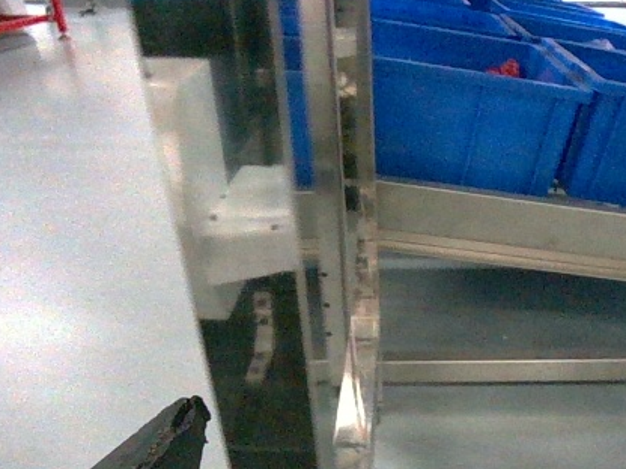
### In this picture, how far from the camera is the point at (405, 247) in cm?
86.7 cm from the camera.

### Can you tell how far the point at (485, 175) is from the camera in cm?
The point at (485, 175) sits about 84.8 cm away.

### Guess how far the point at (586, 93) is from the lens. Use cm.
Somewhere near 77.1 cm.

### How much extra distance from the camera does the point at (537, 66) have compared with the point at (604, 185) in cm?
16.8 cm.

